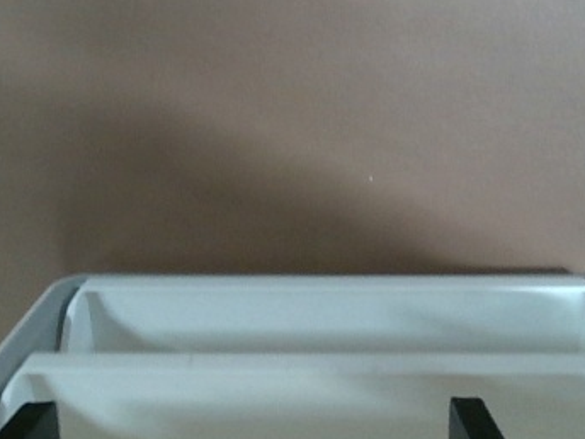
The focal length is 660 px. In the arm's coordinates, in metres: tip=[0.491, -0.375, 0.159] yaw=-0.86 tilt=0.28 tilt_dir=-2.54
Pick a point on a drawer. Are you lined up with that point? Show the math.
Drawer: pixel (335, 404)
Going straight down, the gripper lands at: (287, 171)
Gap right in the image ≈ 0.022 m
Gap up in the image ≈ -0.061 m
Image right, in the arm's axes = (cos(yaw), sin(yaw)) = (cos(-0.86), sin(-0.86)) = (0.652, -0.758)
Image up, in the arm's axes = (-sin(yaw), cos(yaw)) = (0.758, 0.652)
Move = gap right × image right + gap up × image up = 0.022 × (0.652, -0.758) + (-0.061) × (0.758, 0.652) = (-0.032, -0.056) m
Target = tip + move = (0.491, -0.375) + (-0.032, -0.056) = (0.459, -0.431) m
Length of the move = √((-0.032)² + (-0.056)²) = 0.064 m
Lined up (within 0.02 m)? 0.064 ≥ 0.02, so no
